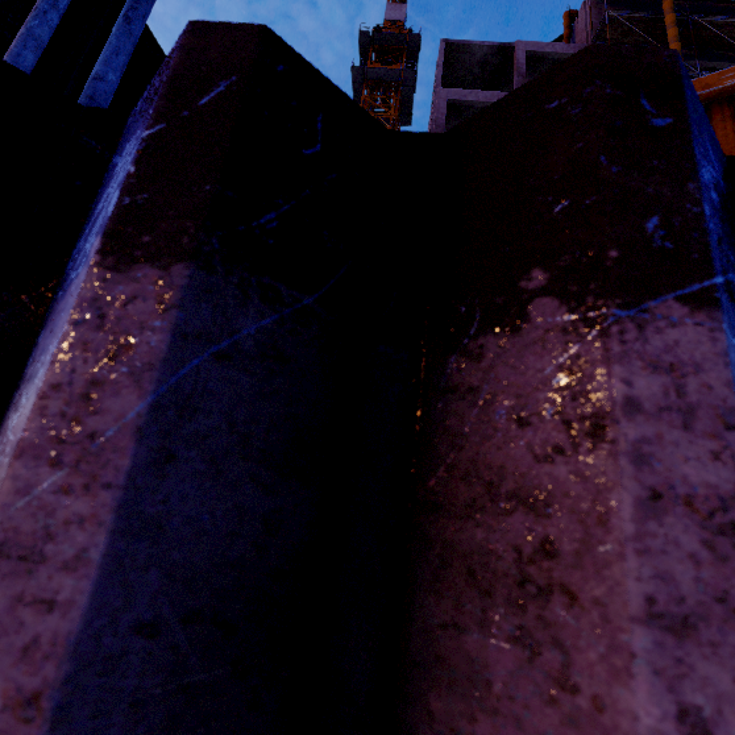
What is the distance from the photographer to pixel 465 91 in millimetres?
21610

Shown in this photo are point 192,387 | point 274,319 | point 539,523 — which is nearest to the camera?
point 539,523

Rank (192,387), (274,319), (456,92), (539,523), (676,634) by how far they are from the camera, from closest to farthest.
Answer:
1. (676,634)
2. (539,523)
3. (192,387)
4. (274,319)
5. (456,92)

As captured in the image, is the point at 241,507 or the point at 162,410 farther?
the point at 241,507

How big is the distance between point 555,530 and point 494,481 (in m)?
0.07

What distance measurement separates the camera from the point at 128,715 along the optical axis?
13.0 inches

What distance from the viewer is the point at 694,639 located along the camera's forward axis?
304 millimetres

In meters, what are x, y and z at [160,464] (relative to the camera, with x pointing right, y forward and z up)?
(-0.18, 0.37, -0.08)

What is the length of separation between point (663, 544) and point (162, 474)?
0.41 meters

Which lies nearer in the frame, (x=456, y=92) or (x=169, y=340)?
(x=169, y=340)

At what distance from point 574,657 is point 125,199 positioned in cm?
58

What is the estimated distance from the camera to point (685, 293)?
39 centimetres

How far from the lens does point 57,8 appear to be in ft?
3.41

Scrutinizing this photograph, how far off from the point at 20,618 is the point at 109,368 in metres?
0.20

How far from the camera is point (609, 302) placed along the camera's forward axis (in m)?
0.39

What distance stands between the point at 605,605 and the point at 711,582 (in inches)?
3.1

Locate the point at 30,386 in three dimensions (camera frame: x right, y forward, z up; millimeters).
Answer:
(-340, 429, -19)

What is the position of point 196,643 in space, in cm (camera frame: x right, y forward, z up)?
(-15, 37, -24)

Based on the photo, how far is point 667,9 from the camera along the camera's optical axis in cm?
1976

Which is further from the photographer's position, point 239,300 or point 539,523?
point 239,300

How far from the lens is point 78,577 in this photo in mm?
330

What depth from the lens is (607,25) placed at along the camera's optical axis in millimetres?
20352

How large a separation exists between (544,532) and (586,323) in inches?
7.6
